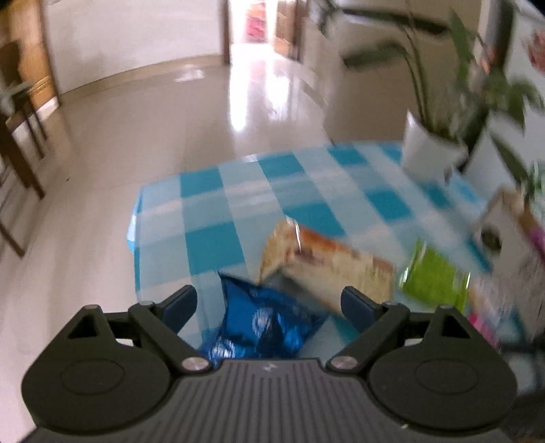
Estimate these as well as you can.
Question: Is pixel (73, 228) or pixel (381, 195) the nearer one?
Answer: pixel (381, 195)

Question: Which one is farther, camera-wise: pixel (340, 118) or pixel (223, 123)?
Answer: pixel (223, 123)

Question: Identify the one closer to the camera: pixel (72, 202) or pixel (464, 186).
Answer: pixel (464, 186)

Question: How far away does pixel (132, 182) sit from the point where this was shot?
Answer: 791 millimetres

